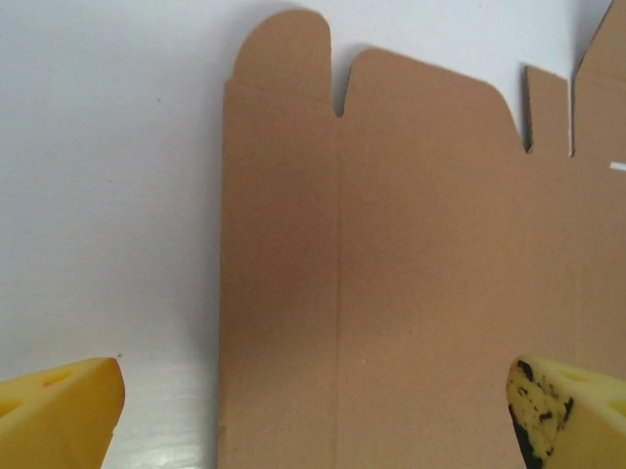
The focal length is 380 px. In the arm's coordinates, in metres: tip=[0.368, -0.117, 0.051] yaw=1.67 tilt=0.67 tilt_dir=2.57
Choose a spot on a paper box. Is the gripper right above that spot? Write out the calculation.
Paper box: pixel (407, 251)
Spot straight below the gripper: (265, 342)
Error right in the picture ≈ 0.059 m
Error up in the picture ≈ 0.031 m
Picture right, in the arm's axes = (cos(yaw), sin(yaw)) = (cos(1.67), sin(1.67)) = (-0.099, 0.995)
Picture up, in the arm's axes = (-sin(yaw), cos(yaw)) = (-0.995, -0.099)
Move = error right · picture right + error up · picture up = 0.059 · (-0.099, 0.995) + 0.031 · (-0.995, -0.099) = (-0.037, 0.056) m
New position = tip + move = (0.368, -0.117) + (-0.037, 0.056) = (0.331, -0.061) m
Distance to move = √((-0.037)² + 0.056²) = 0.067 m
Lined up (within 0.02 m)? 0.067 ≥ 0.02, so no
